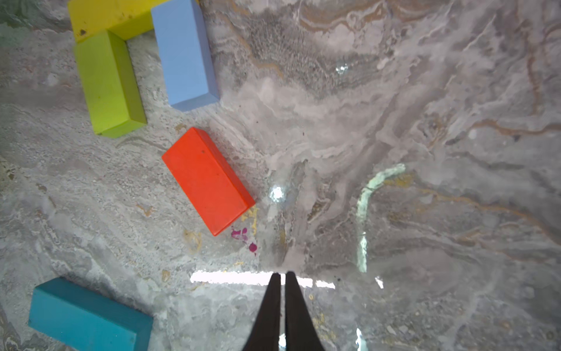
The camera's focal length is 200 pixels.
How wide must the gripper open to fit around the red block near x=206, y=181? Tell me briefly.
=> About 3.2cm, judging by the image.
Give the true size of the red block near x=206, y=181 along its longest axis. Tell me briefly.
=> around 6.0cm
What depth does the camera see the red block near x=206, y=181 at? Tell me briefly.
=> Approximately 12.3cm.
Range to the teal block near x=88, y=316? Answer in a sentence.
=> I'd say 14.0cm.
